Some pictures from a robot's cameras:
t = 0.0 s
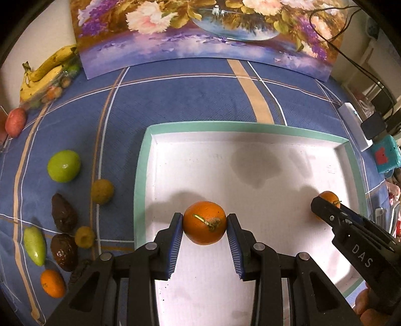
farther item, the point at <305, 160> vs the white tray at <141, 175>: The point at <305, 160>
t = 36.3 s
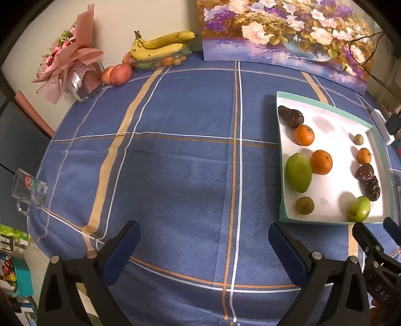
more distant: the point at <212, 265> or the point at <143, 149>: The point at <143, 149>
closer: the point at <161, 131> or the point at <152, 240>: The point at <152, 240>
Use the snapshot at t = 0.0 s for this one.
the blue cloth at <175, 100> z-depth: 18 centimetres
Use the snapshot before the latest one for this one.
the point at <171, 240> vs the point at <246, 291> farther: The point at <246, 291>
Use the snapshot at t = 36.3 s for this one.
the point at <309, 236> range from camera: 16 centimetres
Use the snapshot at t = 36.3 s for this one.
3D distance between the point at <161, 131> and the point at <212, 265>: 23 centimetres
